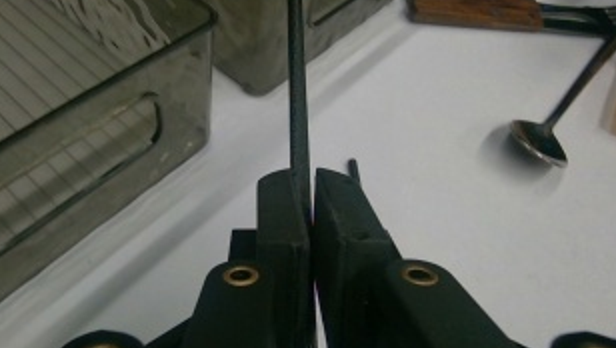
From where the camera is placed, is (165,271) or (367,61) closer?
(165,271)

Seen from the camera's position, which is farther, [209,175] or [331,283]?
[209,175]

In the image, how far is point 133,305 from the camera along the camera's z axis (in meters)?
0.174

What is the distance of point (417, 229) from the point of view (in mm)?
222

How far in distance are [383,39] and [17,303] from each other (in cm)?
25.6

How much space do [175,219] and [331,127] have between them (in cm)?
10.1

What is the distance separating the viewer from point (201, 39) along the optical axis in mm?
160

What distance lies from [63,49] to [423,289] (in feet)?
0.811

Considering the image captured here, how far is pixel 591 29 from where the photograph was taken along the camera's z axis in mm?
337

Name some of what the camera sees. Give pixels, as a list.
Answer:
- chopstick [297,89]

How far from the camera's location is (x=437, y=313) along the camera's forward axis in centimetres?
6.4

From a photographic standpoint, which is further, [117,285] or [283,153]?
[283,153]

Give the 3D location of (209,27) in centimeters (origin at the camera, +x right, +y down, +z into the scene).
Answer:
(-3.7, -5.5, 16.0)

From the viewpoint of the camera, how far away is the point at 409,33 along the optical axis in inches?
11.96

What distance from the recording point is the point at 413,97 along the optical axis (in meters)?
0.271

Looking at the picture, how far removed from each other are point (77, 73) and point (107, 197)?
0.311 ft

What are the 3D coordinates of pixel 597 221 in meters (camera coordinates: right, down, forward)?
(0.153, 0.025, 0.247)

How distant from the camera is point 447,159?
0.250 m
